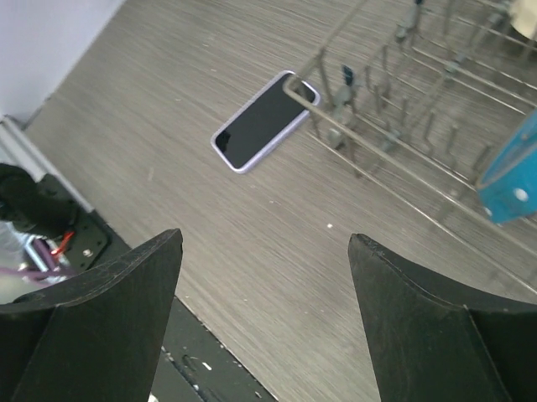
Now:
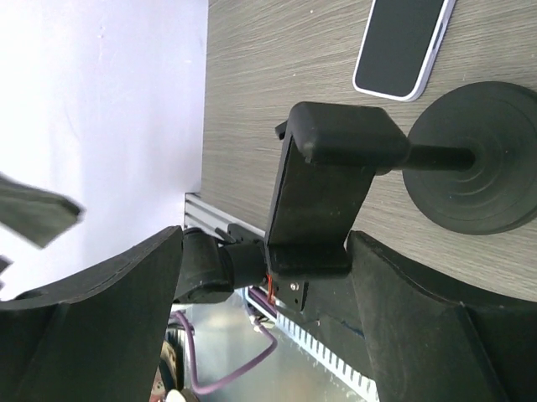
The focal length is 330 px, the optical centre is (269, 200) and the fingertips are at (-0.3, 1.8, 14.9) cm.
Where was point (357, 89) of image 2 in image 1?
[211, 143]
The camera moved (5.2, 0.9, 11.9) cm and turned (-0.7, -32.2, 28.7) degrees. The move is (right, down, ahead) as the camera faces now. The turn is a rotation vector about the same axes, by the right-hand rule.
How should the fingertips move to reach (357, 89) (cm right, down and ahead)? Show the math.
Same point in image 1: (211, 143)
Lens distortion: small
Without the rotation = (211, 143) rotated by (0.7, 32.2, -28.7) degrees = (372, 125)
Disparity in y = 125 − 89 = 36 px
Pixels from centre = 125 − 200 = -75 px
Depth = (focal length × move down − pixels from centre × move ahead) / disparity = (330 × 0.9 − (-75) × 11.9) / 36 = (297 − (-892.5)) / 36 = 1189.5 / 36 = 33.0 cm
Right of the camera ≈ 8.8 cm
Down from the camera ≈ -11.3 cm
From the fingertips = (right, down, depth) − fingertips = (8.8, -11.3, 33.0) − (-0.3, 1.8, 14.9) = (9.1, -13.1, 18.1) cm
Between the fingers? no
